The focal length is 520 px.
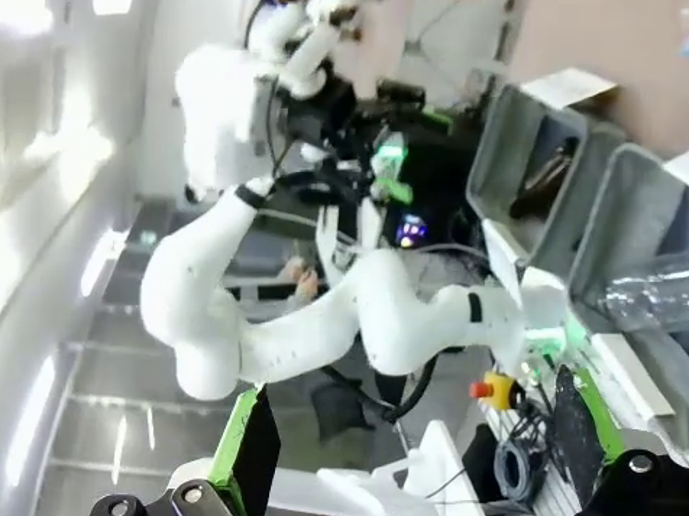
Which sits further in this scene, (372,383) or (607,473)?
(372,383)

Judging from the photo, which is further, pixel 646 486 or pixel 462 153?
pixel 462 153

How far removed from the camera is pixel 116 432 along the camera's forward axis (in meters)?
3.115

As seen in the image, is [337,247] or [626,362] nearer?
[626,362]

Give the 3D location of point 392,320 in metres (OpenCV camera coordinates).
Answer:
(0.078, 0.101, 0.847)

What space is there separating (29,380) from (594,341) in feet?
10.441

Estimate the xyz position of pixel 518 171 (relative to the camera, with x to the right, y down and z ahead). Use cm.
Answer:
(30.1, -15.3, 87.3)

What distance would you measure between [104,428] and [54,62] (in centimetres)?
231.8

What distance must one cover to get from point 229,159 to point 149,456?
2.995 meters

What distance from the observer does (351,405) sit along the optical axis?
281.8 cm

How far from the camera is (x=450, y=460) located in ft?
3.563

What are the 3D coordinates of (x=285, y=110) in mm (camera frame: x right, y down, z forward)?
(-65, -159, 554)

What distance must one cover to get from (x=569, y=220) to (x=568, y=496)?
551mm

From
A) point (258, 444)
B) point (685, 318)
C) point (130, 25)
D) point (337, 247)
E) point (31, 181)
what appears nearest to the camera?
point (258, 444)

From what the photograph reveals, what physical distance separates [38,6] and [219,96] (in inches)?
102.45

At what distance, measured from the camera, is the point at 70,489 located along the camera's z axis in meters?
2.684

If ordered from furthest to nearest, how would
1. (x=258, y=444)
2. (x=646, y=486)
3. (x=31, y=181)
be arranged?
(x=31, y=181)
(x=258, y=444)
(x=646, y=486)

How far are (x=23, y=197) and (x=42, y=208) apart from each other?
0.325 metres

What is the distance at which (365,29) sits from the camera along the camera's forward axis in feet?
6.815

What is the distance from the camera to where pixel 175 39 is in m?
5.155

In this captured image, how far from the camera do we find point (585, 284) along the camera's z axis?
23.76 inches

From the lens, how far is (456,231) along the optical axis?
2.367 meters

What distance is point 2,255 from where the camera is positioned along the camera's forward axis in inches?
90.94
